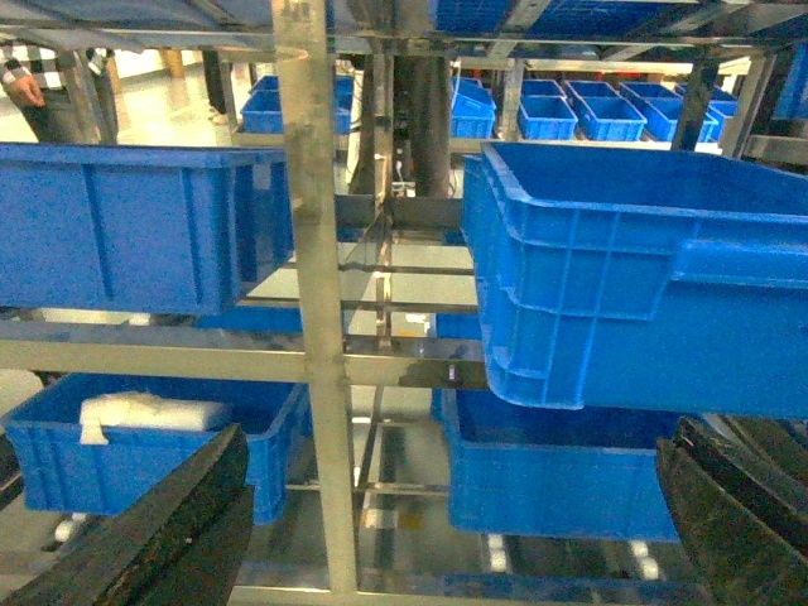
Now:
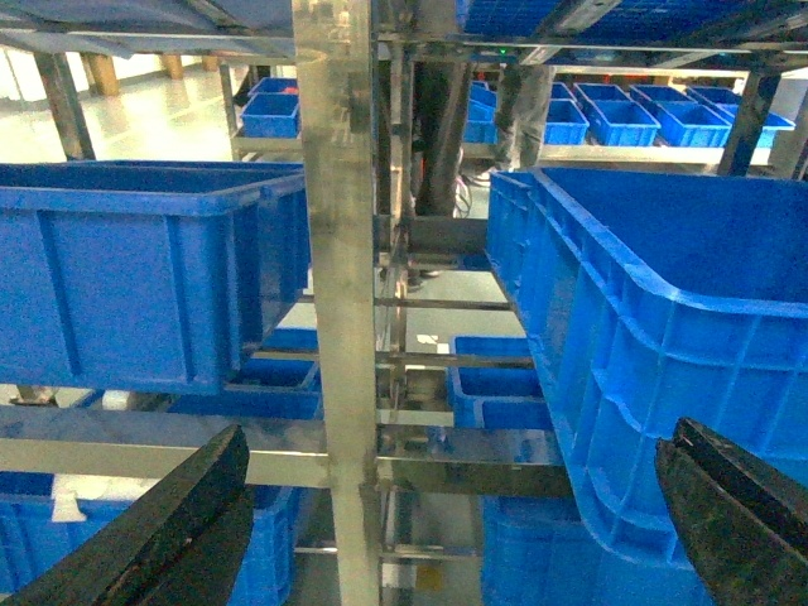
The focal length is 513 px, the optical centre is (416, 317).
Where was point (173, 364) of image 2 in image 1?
[185, 288]
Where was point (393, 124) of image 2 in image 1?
[377, 115]
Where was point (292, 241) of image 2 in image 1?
[283, 205]
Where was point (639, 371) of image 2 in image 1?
[516, 259]
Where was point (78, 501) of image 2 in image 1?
[102, 427]
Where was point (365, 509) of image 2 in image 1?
[336, 400]
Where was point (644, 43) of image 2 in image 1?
[589, 38]
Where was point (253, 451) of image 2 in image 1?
[248, 351]
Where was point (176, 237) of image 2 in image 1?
[188, 187]
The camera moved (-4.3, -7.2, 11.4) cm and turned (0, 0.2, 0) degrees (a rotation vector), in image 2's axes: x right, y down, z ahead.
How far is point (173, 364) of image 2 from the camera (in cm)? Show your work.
Match in image 1: (185, 288)
Lens distortion: small
Corrected for the turn = (185, 288) rotated by (0, -0.2, 0) degrees = (183, 288)
Disparity in y = 288 − 364 = -76 px
Pixels from centre = 288 − 317 = -29 px
Depth = (focal length × move down − pixels from centre × move ahead) / disparity = (513 × (-7.2) − (-29) × 11.4) / (-76) = (-3693.6 − (-330.6)) / (-76) = -3363 / (-76) = 44.2 cm
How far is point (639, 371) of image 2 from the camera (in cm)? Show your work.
Match in image 1: (516, 259)
Lens distortion: small
Corrected for the turn = (516, 259) rotated by (0, -0.2, 0) degrees = (514, 259)
Disparity in x = 514 − 639 = -125 px
Pixels from centre = 514 − 416 = 98 px
Depth = (focal length × move right − pixels from centre × move ahead) / disparity = (513 × (-4.3) − 98 × 11.4) / (-125) = (-2205.9 − 1117.2) / (-125) = -3323.1 / (-125) = 26.6 cm
